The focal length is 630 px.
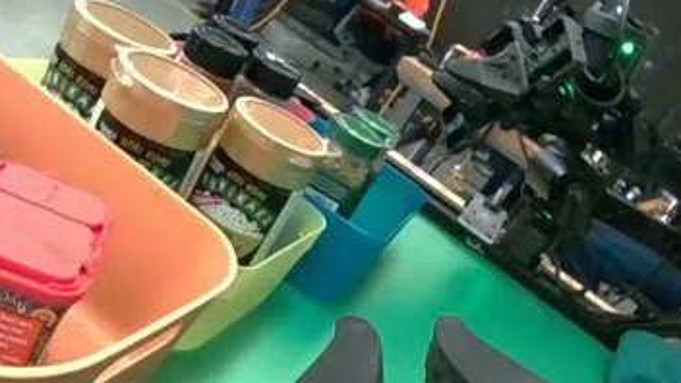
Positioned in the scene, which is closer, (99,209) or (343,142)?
(99,209)

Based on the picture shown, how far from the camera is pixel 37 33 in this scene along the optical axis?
241.8cm

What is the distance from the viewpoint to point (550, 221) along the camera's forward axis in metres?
0.733

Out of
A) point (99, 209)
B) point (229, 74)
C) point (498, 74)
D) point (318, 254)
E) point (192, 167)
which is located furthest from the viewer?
point (498, 74)

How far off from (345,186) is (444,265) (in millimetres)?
251

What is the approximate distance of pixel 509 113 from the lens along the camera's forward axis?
2.103 ft

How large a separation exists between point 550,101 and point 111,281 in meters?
0.469

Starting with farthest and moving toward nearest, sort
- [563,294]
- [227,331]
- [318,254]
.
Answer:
[563,294] > [318,254] > [227,331]

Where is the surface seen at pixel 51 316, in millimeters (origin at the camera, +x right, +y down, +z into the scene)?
(-101, 44, 215)

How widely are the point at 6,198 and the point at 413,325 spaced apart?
38.4 centimetres

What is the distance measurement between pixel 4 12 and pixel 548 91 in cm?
240.8

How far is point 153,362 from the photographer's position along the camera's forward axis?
0.282 m

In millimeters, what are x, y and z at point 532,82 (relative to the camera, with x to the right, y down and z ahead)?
(189, -106, 624)

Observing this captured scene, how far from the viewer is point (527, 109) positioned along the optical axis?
638 mm

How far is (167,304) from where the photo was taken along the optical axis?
1.017 feet

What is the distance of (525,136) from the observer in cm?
68.6

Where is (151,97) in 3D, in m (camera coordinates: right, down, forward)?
(-0.091, -0.045, 0.307)

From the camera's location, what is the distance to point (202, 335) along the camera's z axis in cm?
35.4

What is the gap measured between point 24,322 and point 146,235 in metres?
0.099

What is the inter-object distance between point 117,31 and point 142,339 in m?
0.222

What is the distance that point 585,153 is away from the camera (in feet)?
2.256

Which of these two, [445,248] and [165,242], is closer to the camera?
[165,242]

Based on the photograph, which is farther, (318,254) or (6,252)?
(318,254)
